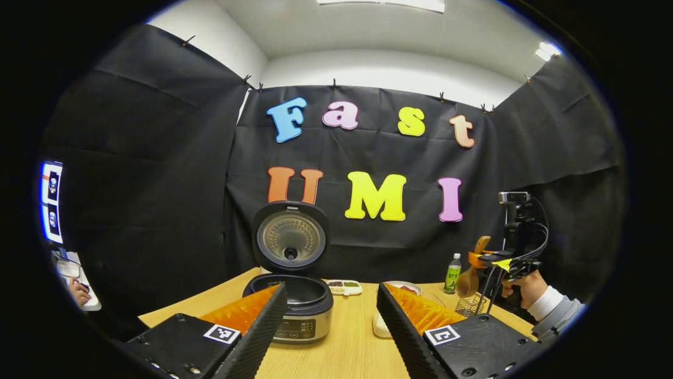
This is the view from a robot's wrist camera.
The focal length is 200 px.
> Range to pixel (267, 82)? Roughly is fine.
I'd estimate 48 inches.
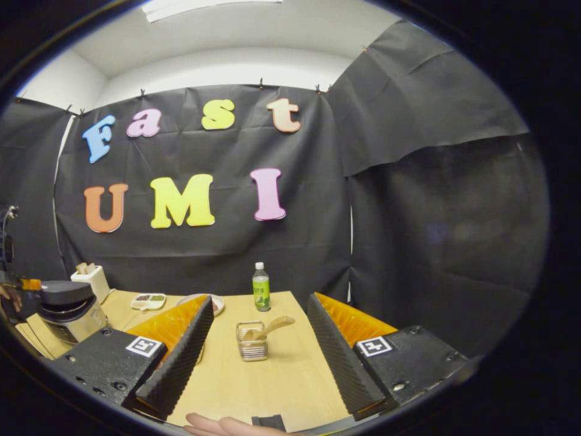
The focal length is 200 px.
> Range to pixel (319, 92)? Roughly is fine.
I'd estimate 42 inches.
